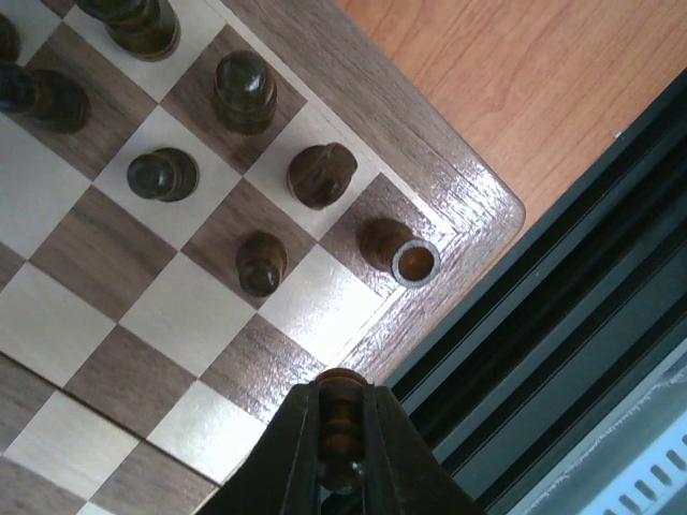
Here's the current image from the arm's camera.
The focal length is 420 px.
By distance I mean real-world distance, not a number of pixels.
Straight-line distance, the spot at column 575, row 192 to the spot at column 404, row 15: 114 mm.
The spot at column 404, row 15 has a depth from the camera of 147 mm.
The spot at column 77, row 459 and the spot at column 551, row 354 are 191 mm apart.
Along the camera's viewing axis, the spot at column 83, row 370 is 130 mm out.
